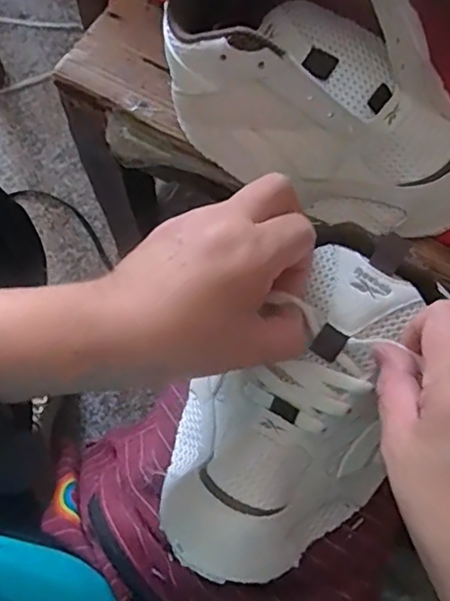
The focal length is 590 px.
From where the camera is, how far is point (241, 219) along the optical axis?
28.9cm

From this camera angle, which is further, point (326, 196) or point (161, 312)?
point (326, 196)

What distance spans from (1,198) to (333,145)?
26.0cm

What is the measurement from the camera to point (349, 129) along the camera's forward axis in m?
0.354

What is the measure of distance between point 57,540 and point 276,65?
0.330 metres

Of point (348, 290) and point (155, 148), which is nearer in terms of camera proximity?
point (348, 290)

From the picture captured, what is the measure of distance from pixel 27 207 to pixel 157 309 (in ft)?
2.255

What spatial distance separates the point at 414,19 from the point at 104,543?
0.385 meters

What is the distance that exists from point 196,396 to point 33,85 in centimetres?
76.8

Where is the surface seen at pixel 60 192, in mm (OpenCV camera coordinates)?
(-252, -165, 890)

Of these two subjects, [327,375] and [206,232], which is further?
[327,375]

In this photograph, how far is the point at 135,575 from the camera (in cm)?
34.8

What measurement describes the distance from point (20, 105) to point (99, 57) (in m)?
0.604

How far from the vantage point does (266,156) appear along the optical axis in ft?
1.193

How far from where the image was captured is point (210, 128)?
1.188 feet

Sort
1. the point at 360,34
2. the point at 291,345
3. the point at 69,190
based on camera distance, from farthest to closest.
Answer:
the point at 69,190 > the point at 360,34 > the point at 291,345

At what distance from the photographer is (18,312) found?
273mm

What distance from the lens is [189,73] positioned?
34.6cm

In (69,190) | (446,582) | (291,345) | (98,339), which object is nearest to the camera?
(446,582)

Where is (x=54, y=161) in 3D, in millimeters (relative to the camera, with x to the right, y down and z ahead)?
(-267, -218, 909)

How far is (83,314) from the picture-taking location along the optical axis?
27.7 cm

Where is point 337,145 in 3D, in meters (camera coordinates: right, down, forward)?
(0.068, -0.094, 0.359)

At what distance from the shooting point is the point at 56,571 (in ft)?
1.140
